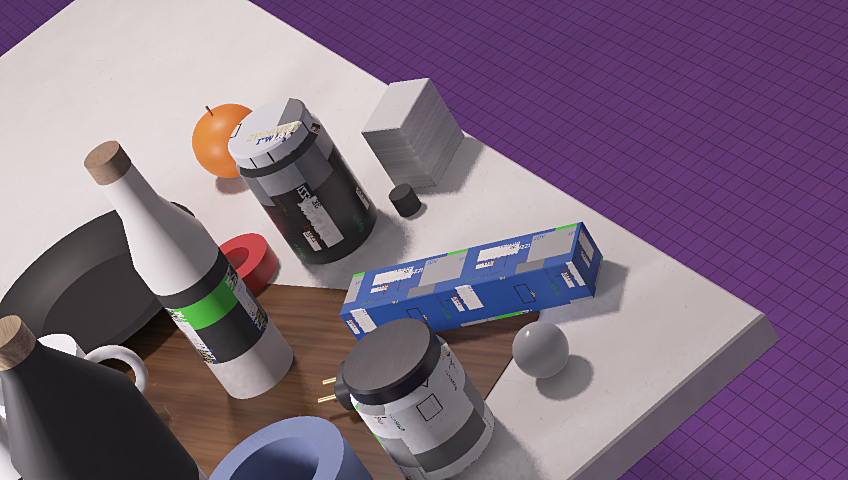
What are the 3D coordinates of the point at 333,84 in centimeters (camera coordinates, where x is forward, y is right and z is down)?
(197.5, -8.3, -14.2)

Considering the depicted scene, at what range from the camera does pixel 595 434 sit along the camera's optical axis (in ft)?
4.747

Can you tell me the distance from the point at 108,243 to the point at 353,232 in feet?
0.972

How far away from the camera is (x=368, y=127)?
1752mm

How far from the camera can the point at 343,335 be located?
1.669 meters

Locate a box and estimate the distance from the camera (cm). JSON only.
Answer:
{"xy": [478, 282], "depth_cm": 156.9}

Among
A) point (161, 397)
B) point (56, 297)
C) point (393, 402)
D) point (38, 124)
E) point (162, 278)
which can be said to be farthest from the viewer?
point (38, 124)

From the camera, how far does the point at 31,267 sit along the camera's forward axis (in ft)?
6.369

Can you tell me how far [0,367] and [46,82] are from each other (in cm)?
104.0

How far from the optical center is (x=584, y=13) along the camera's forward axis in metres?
3.357

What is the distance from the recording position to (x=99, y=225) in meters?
1.944

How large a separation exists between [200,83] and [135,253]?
0.531 metres

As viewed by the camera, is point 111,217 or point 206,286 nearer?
point 206,286

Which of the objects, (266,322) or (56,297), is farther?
(56,297)

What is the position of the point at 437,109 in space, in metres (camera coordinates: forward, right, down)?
(1.772, 0.011, -0.107)

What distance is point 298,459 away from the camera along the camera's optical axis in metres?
1.536

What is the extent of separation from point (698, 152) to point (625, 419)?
5.044 feet

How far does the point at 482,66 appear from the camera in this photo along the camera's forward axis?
11.105ft
